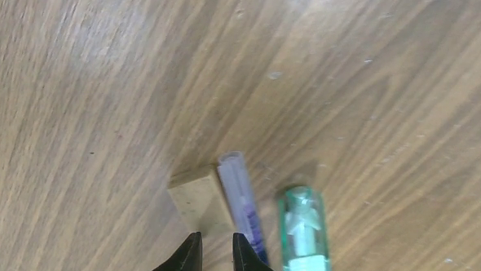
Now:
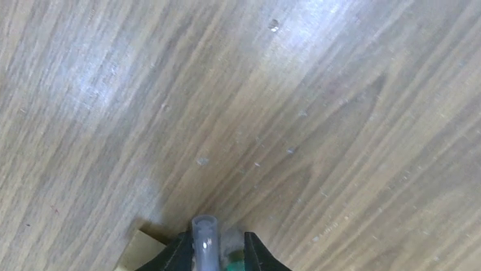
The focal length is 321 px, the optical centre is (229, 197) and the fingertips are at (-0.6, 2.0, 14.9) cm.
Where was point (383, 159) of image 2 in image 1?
[467, 67]
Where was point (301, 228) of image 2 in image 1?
[371, 149]
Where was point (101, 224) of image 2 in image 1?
[165, 150]
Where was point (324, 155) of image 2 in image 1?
[404, 64]
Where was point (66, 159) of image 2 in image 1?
[131, 78]
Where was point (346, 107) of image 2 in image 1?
[434, 5]
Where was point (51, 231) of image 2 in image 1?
[115, 159]
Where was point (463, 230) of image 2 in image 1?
out of view
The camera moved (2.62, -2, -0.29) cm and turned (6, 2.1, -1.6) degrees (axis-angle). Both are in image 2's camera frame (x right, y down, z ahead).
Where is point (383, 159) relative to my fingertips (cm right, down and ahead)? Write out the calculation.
In image 1: (467, 67)
Lens distortion: small
Without the rotation = (467, 67) rotated by (-6, -2.1, 1.6) degrees = (444, 113)
Parallax in x = 444 − 383 = 61 px
Pixels from centre = 444 − 229 = 215 px
Depth = (focal length × move right − pixels from centre × move ahead) ÷ parallax = (321 × 2.62 − 215 × (-0.29)) ÷ 61 = (841.02 − (-62.35)) ÷ 61 = 903.37 ÷ 61 = 14.8 cm
Right of the camera = (x − centre x) × depth ÷ focal length = (383 − 229) × 14.8 ÷ 321 = 7.1 cm
Down from the camera = (y − centre y) × depth ÷ focal length = (159 − 197) × 14.8 ÷ 321 = -1.8 cm
From the fingertips = (right, down, depth) − fingertips = (7.1, -1.8, 14.8) − (-0.6, 2.0, 14.9) = (7.7, -3.8, -0.1) cm
Would the fingertips close on that exact spot? no
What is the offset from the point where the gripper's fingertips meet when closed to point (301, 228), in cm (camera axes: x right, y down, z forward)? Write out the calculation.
In image 1: (371, 149)
Lens distortion: small
Without the rotation = (371, 149) rotated by (-6, -2.1, 1.6) degrees = (357, 187)
Parallax in x = 357 − 301 = 56 px
Pixels from centre = 357 − 229 = 128 px
Depth = (focal length × move right − pixels from centre × move ahead) ÷ parallax = (321 × 2.62 − 128 × (-0.29)) ÷ 56 = (841.02 − (-37.12)) ÷ 56 = 878.14 ÷ 56 = 15.7 cm
Right of the camera = (x − centre x) × depth ÷ focal length = (301 − 229) × 15.7 ÷ 321 = 3.5 cm
Down from the camera = (y − centre y) × depth ÷ focal length = (228 − 197) × 15.7 ÷ 321 = 1.5 cm
From the fingertips = (right, down, depth) − fingertips = (3.5, 1.5, 15.7) − (-0.6, 2.0, 14.9) = (4.1, -0.5, 0.8) cm
Would the fingertips close on that exact spot? maybe
